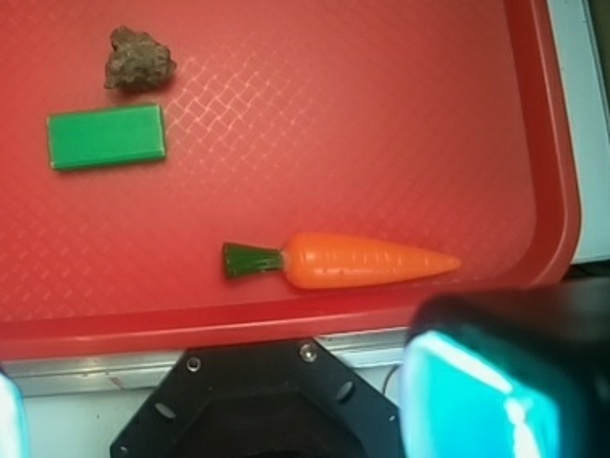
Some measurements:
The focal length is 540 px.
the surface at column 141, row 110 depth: 28.1 centimeters
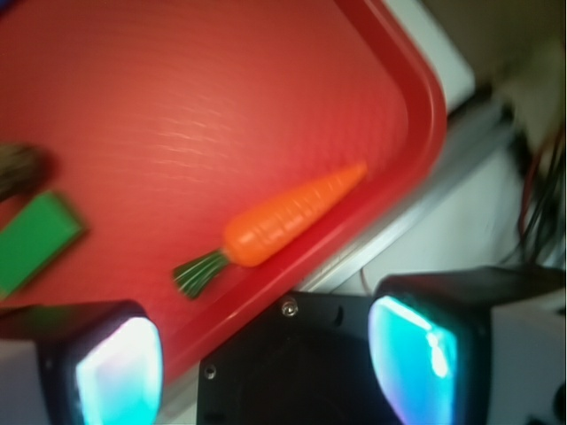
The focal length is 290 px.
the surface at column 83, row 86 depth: 17.8 centimeters
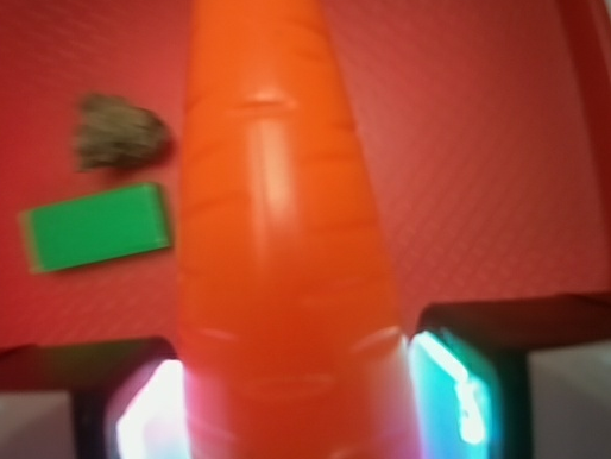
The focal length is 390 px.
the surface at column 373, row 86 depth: 19.2 centimeters
